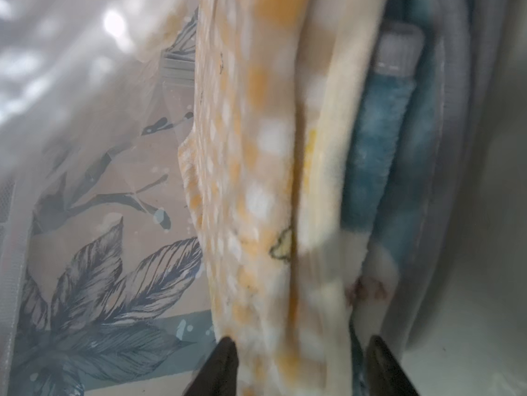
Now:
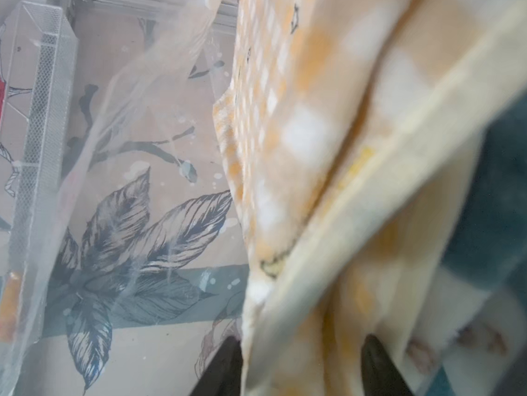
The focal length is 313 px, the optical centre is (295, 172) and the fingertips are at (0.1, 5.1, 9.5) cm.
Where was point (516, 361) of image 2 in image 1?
[391, 301]
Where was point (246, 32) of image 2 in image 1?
[200, 81]
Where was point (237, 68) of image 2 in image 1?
[196, 111]
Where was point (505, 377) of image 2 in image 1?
[386, 316]
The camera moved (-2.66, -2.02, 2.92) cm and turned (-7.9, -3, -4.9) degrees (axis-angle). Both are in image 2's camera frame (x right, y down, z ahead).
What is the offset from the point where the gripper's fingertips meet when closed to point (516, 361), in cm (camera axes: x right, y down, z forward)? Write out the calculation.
Same point in image 1: (391, 301)
Lens distortion: small
Corrected for the turn = (391, 301) rotated by (7.9, 3, 4.9) degrees = (395, 263)
Parallax in x = 395 - 516 = -121 px
Pixels from centre = 395 - 295 = 100 px
Depth = (focal length · move right - pixels from centre · move ahead) / parallax = (313 · (-2.66) - 100 · 2.92) / (-121) = (-832.58 - 292) / (-121) = -1124.58 / (-121) = 9.3 cm
Right of the camera ≈ 6.5 cm
Down from the camera ≈ 5.2 cm
Offset = (right, down, depth) - fingertips = (6.5, 5.2, 9.3) - (0.1, 5.1, 9.5) = (6.4, 0.1, -0.2) cm
Would the fingertips close on that exact spot? no
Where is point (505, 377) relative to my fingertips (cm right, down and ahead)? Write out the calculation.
Same point in image 1: (386, 316)
Lens distortion: small
Corrected for the turn = (386, 316) rotated by (7.9, 3, 4.9) degrees = (388, 276)
Parallax in x = 388 - 505 = -117 px
Pixels from centre = 388 - 295 = 93 px
Depth = (focal length · move right - pixels from centre · move ahead) / parallax = (313 · (-2.66) - 93 · 2.92) / (-117) = (-832.58 - 271.56) / (-117) = -1104.14 / (-117) = 9.4 cm
Right of the camera ≈ 6.3 cm
Down from the camera ≈ 5.8 cm
Offset = (right, down, depth) - fingertips = (6.3, 5.8, 9.4) - (0.1, 5.1, 9.5) = (6.2, 0.7, -0.1) cm
Would the fingertips close on that exact spot? no
